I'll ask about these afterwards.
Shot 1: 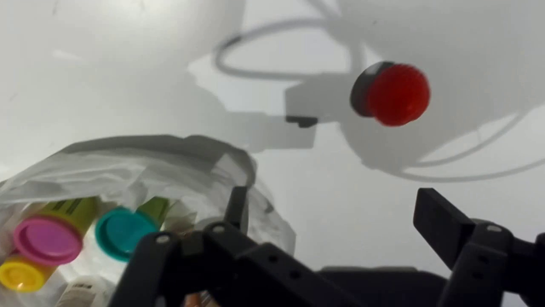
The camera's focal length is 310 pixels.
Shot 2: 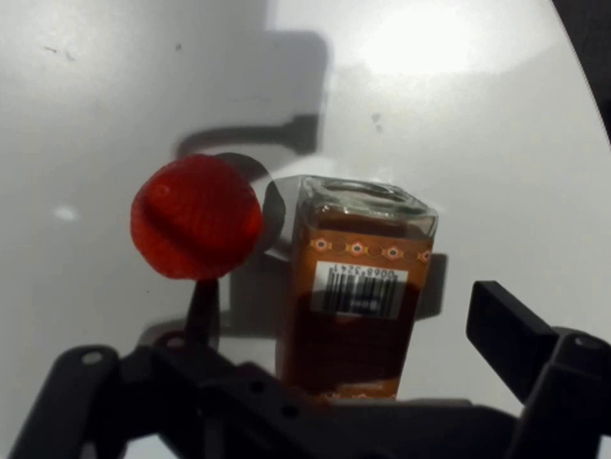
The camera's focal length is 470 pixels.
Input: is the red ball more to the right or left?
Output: left
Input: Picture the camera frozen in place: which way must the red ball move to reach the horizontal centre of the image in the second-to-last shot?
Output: left
